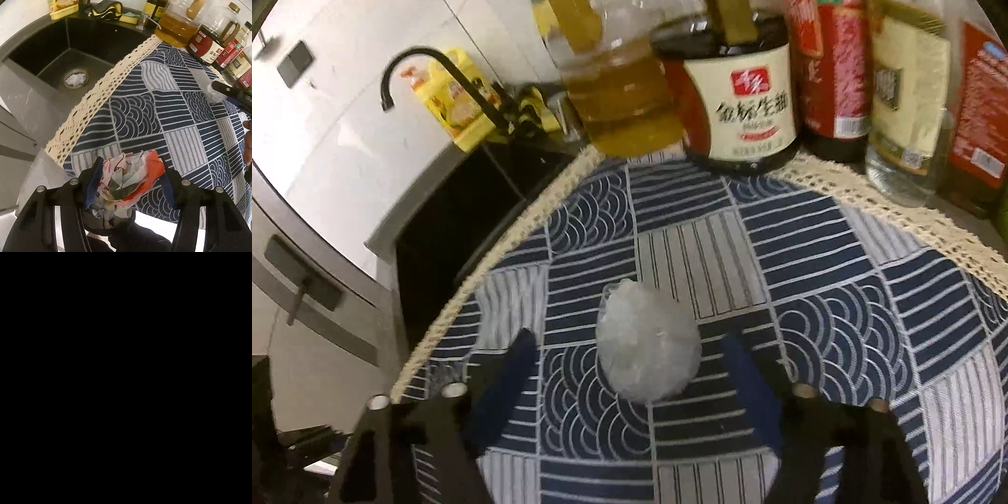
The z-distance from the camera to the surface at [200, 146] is 18.3 centimetres.
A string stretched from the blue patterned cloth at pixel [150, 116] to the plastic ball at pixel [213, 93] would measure 15.5 centimetres.
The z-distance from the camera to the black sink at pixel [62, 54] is 45.1 centimetres.
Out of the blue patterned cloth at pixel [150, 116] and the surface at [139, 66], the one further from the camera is the surface at [139, 66].
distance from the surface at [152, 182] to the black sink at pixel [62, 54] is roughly 63.2 centimetres
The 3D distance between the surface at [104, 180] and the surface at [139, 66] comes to 20.9 centimetres.
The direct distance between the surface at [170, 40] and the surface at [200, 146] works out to 31.1 centimetres.
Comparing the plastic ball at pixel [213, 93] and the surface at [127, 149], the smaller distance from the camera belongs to the surface at [127, 149].
